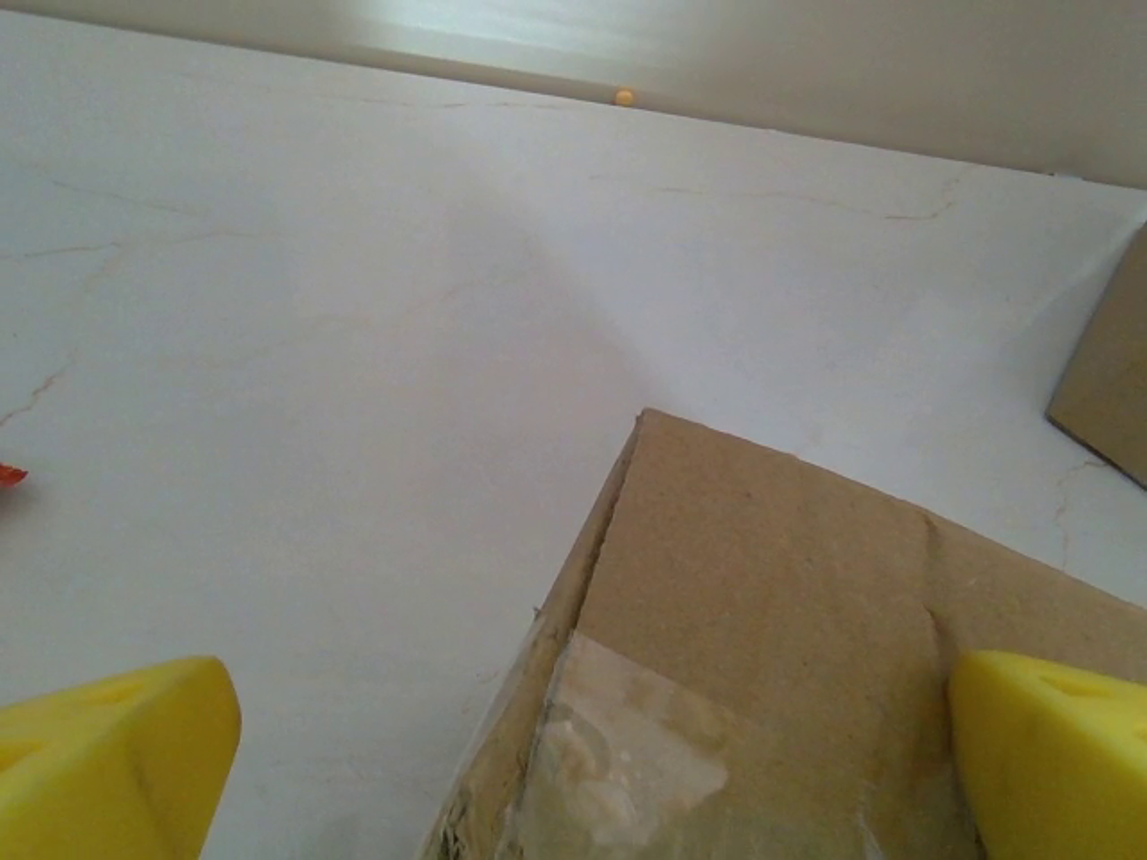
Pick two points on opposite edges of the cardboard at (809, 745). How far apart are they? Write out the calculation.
Actual size ≈ 6.0 cm
Edges: (538, 621), (968, 818)
Size in the image = √((968 − 538)² + (818 − 621)²) = 473 px
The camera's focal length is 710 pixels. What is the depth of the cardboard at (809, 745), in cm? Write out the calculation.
Depth = focal length × actual size ÷ size in the image = 710 × 6.0 ÷ 473 = 9.0 cm
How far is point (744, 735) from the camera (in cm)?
8.8
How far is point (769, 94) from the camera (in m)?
0.45
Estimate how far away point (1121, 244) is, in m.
0.44
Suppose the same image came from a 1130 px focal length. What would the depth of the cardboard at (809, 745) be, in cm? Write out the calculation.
Depth = focal length × actual size ÷ size in the image = 1130 × 6.0 ÷ 473 = 14.3 cm
